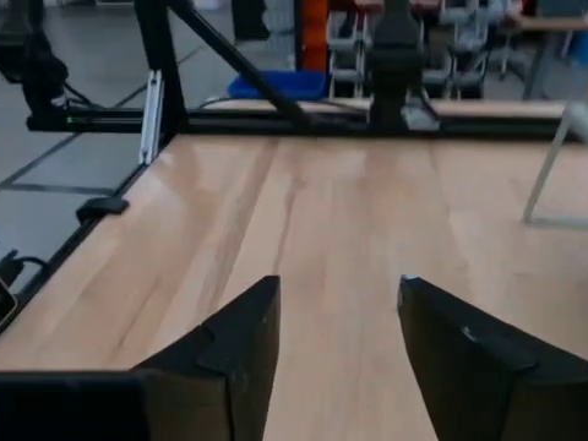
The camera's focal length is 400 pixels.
Operator: The spot at pixel (251, 243) nearer to the lens than the spot at pixel (482, 33)? Yes or no?
Robot: Yes.
Operator: From the camera, how far is the spot at pixel (324, 380)?
Robot: 299 millimetres.
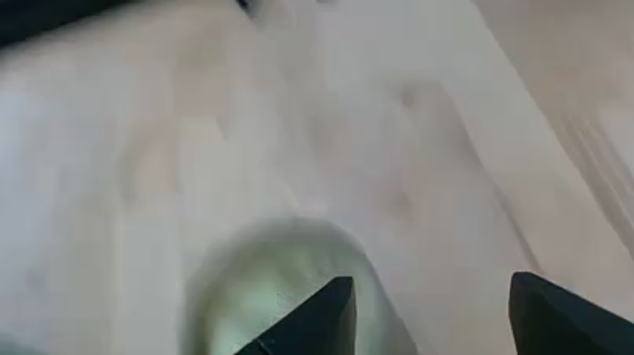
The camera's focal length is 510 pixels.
Operator: The spot at pixel (326, 36) nearer to the lens than the spot at pixel (57, 270)? Yes or no?
Robot: No.
Operator: From the camera, how far is the spot at pixel (25, 24)?
Robot: 527 millimetres.
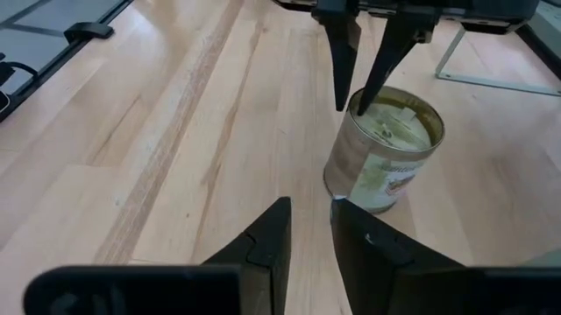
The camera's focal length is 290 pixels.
Operator: The spot at pixel (218, 191) nearer to the lens than the spot at pixel (127, 125)? Yes or no?
Robot: Yes.
Operator: From the camera, how far is the spot at pixel (209, 117)?
Robot: 319 millimetres.
